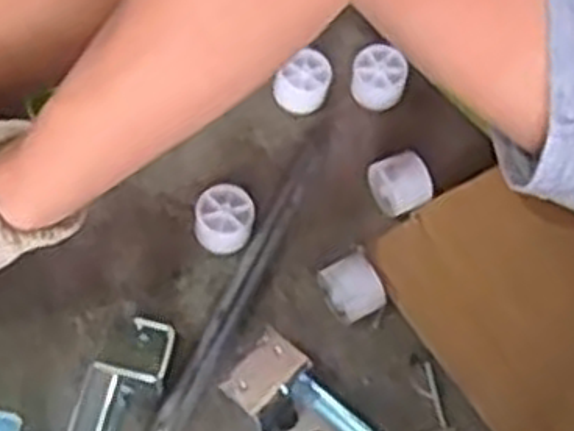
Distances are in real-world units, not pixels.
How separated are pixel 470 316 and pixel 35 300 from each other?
0.257 metres

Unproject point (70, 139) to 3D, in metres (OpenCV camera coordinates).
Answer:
(-0.099, -0.035, 0.461)

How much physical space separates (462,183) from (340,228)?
81 millimetres

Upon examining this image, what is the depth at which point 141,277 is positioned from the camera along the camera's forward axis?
1.973 ft

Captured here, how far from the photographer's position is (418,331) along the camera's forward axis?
0.609 meters

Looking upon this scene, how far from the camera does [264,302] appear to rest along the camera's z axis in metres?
0.606

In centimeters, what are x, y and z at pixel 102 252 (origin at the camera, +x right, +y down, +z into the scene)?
(-11.1, 2.2, 60.9)

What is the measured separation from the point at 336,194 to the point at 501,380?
0.148 m

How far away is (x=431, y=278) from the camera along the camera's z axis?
2.039 ft

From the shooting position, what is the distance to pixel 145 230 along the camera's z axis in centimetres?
61.8

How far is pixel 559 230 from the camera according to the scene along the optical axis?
63.0cm

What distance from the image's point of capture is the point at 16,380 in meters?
0.571

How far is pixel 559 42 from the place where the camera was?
534 mm

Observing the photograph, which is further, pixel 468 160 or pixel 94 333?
pixel 468 160

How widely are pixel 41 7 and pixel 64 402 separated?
224mm

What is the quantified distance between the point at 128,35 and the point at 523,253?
29.9cm

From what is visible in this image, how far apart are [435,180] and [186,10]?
0.873 feet

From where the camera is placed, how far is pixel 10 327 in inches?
22.98

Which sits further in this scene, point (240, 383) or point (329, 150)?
point (329, 150)

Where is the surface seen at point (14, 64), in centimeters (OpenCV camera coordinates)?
(-15.9, -8.8, 58.5)

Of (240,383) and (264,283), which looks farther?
(264,283)
